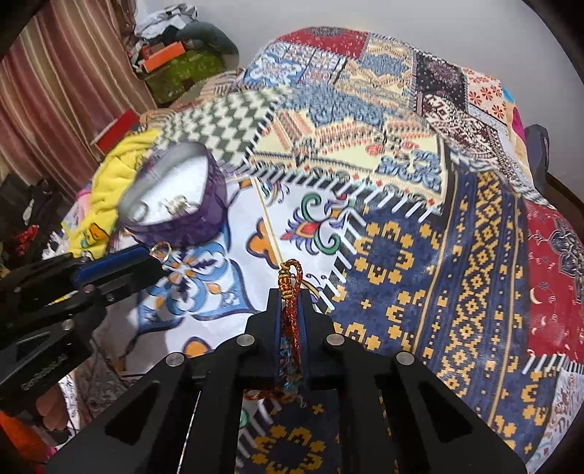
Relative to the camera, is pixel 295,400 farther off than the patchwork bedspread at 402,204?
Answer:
Nope
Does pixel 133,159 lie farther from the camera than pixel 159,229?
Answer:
Yep
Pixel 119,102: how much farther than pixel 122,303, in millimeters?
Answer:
962
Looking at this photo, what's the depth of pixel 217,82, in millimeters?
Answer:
817
